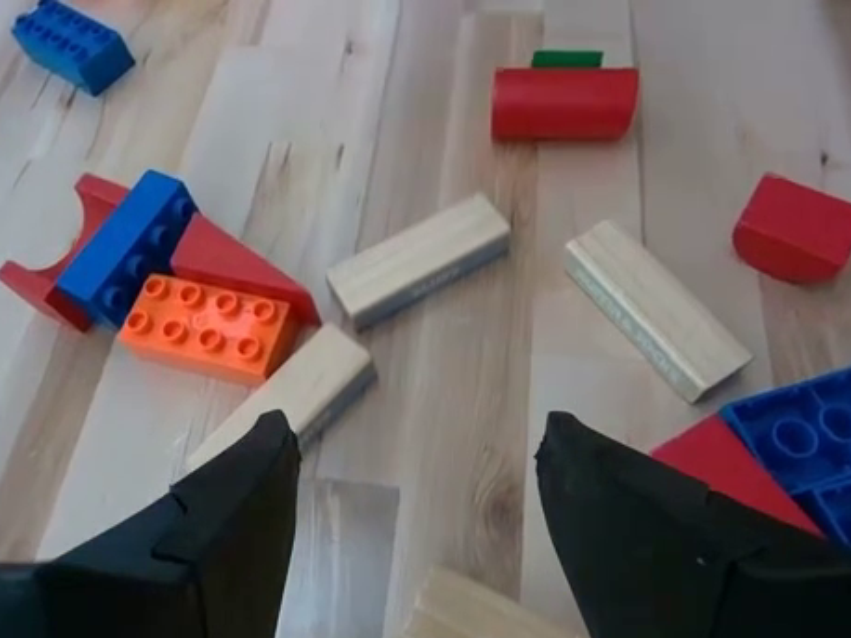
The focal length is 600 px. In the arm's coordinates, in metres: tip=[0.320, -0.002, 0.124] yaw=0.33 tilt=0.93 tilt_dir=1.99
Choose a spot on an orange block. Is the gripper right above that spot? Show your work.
Orange block: at (207, 326)
Spot straight below the gripper: (430, 569)
Gap right in the image ~ -0.081 m
Gap up in the image ~ 0.089 m
Image right, in the arm's axes = (cos(yaw), sin(yaw)) = (cos(0.33), sin(0.33)) = (0.946, 0.324)
Image up, in the arm's axes = (-sin(yaw), cos(yaw)) = (-0.324, 0.946)
Move = gap right * image right + gap up * image up = -0.081 * (0.946, 0.324) + 0.089 * (-0.324, 0.946) = (-0.105, 0.058) m
Target = tip + move = (0.320, -0.002) + (-0.105, 0.058) = (0.215, 0.056) m
Distance to move = sqrt((-0.105)**2 + 0.058**2) = 0.120 m
Lined up (within 0.02 m)? 0.120 >= 0.02, so no
